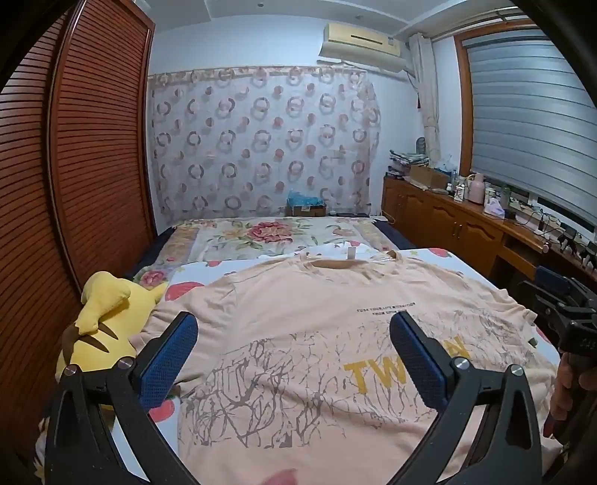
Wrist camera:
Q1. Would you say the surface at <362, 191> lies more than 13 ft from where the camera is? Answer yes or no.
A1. no

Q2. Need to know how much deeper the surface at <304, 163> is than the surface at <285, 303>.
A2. about 5.5 ft

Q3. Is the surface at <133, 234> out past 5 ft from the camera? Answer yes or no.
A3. no

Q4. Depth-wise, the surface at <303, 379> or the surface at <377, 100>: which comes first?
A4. the surface at <303, 379>

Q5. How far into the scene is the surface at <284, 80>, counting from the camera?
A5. about 5.4 ft

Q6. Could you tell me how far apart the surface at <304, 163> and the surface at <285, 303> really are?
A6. about 6.2 ft

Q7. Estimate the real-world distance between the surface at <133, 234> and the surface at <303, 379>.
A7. about 3.6 ft

